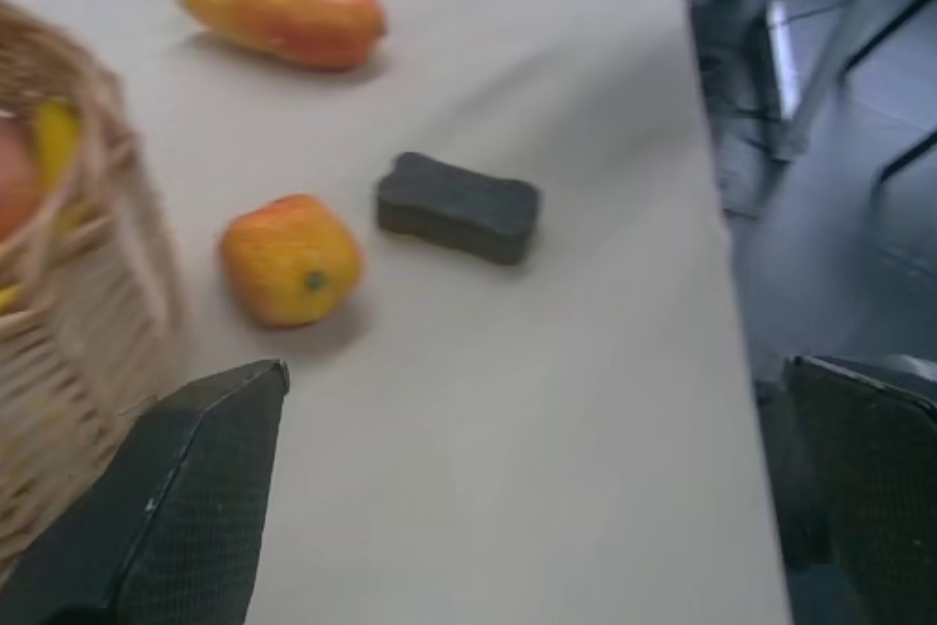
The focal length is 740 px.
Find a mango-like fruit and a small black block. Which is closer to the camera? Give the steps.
Mango-like fruit: at (295, 12), depth ≈ 37.6 cm
Small black block: at (451, 206), depth ≈ 30.8 cm
Compare the depths: 30.8 < 37.6
Answer: small black block
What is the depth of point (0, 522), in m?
0.196
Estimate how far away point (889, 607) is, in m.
0.077
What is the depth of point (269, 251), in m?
0.259
